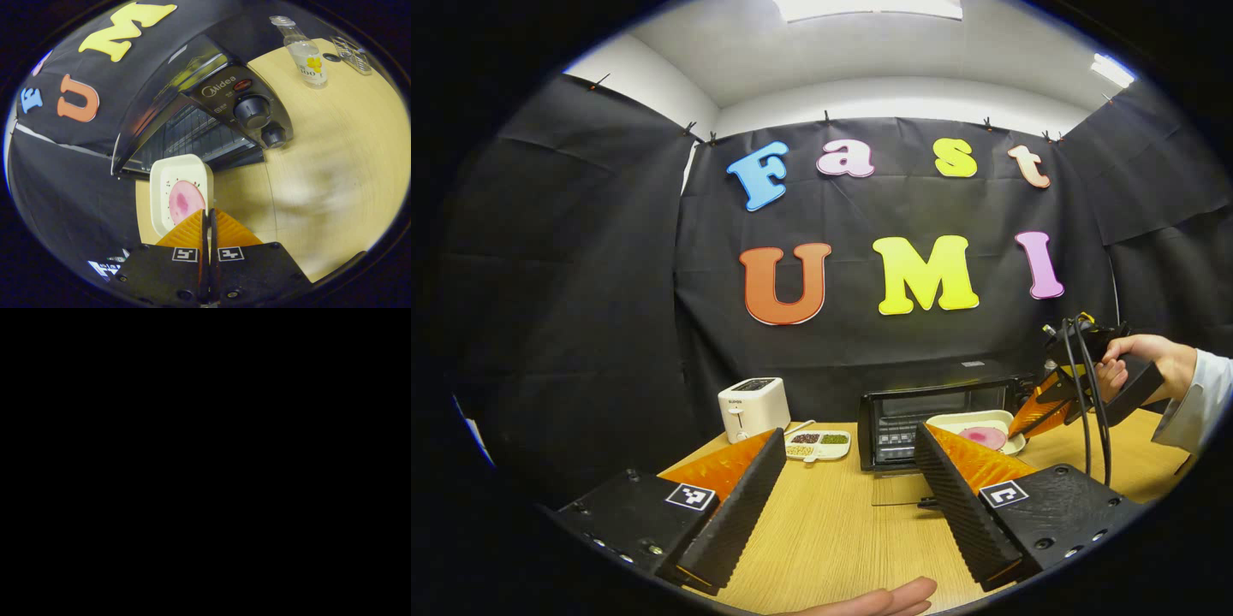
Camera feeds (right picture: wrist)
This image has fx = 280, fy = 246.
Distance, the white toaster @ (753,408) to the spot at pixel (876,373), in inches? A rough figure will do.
15 in
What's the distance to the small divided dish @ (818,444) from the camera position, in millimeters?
522 mm
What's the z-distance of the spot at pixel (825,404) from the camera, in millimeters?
783 mm
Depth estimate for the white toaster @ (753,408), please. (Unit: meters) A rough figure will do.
0.54 m
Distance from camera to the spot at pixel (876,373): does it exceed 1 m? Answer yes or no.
No
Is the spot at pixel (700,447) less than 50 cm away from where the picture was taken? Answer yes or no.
No
